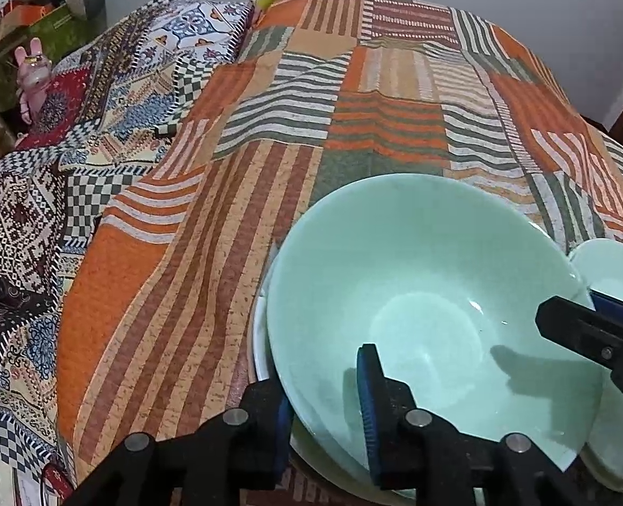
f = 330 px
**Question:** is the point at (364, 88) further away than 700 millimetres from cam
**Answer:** No.

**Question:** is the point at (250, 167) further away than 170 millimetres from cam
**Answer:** Yes.

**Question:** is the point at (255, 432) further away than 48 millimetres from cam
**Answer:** Yes.

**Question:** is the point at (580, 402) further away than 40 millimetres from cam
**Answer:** Yes.

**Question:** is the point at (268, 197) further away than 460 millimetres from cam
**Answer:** No.

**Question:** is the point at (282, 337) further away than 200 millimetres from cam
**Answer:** No.

